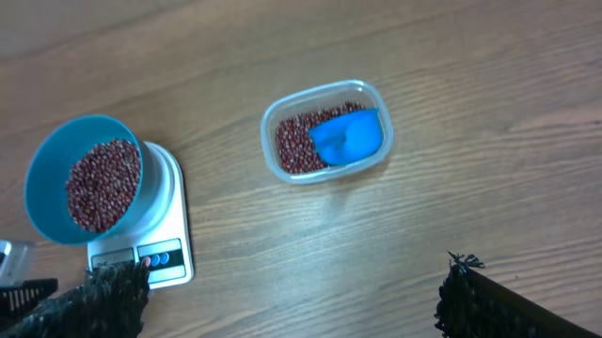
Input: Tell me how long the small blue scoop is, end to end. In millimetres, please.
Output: 80 mm, roughly.
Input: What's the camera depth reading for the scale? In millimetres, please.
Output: Estimated at 432 mm.
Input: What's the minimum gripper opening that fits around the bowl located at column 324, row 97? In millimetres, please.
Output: Approximately 161 mm.
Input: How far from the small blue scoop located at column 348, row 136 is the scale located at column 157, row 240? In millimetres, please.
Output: I get 305 mm.
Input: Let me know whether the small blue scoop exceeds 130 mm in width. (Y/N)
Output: N.
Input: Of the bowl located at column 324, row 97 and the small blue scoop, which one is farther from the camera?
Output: It's the bowl.
